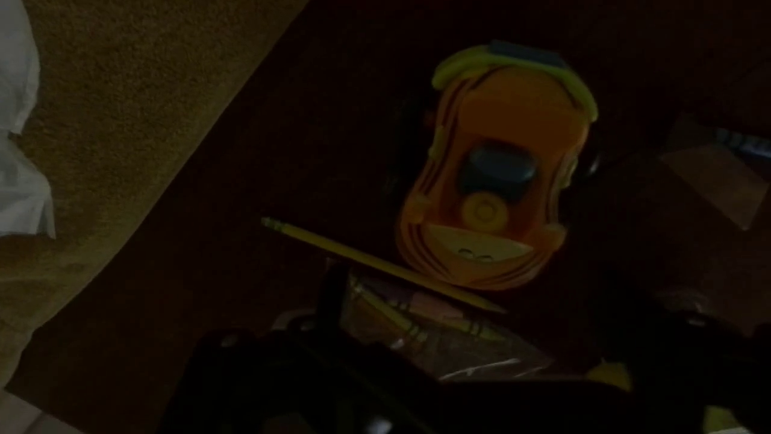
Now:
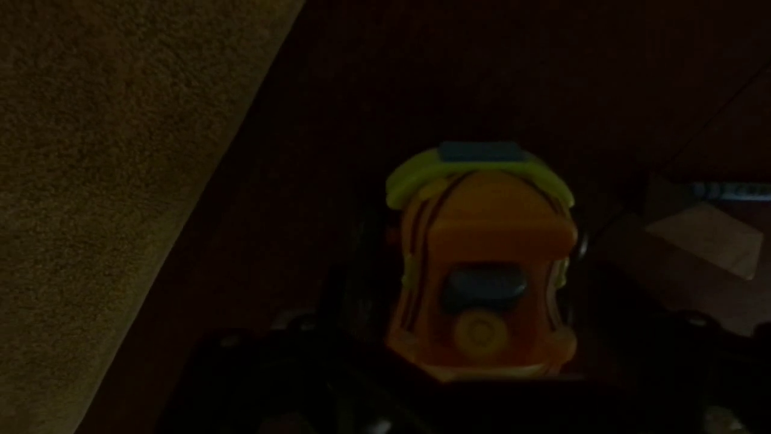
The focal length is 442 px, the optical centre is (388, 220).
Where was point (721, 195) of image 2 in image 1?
[742, 146]
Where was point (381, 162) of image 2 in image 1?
[436, 47]
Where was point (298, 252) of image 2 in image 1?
[345, 119]
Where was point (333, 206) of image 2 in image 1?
[385, 82]
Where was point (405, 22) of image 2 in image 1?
out of view
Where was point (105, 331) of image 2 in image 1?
[170, 156]
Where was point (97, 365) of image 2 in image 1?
[157, 186]
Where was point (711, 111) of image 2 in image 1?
[753, 60]
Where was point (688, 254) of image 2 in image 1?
[696, 201]
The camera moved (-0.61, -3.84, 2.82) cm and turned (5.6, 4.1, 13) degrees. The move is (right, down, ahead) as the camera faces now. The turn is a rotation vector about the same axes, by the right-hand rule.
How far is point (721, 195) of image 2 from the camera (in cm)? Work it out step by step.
Same point in image 1: (742, 146)
Lens distortion: small
With the camera's turn undone = (742, 146) rotated by (-5.6, -4.1, -13) degrees = (668, 123)
Parallax in y = 123 - 195 = -72 px
Pixels from centre = 123 - 220 = -97 px
Depth = (focal length · move down - pixels from centre · move ahead) / parallax = (442 · (-3.84) - (-97) · 2.82) / (-72) = (-1697.28 - (-273.54)) / (-72) = -1423.74 / (-72) = 19.8 cm
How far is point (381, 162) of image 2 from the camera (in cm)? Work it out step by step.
Same point in image 1: (436, 47)
Lens distortion: small
With the camera's turn undone = (436, 47) rotated by (-5.6, -4.1, -13) degrees = (369, 93)
Parallax in y = 93 - 162 = -69 px
Pixels from centre = 93 - 220 = -127 px
Depth = (focal length · move down - pixels from centre · move ahead) / parallax = (442 · (-3.84) - (-127) · 2.82) / (-69) = (-1697.28 - (-358.14)) / (-69) = -1339.14 / (-69) = 19.4 cm
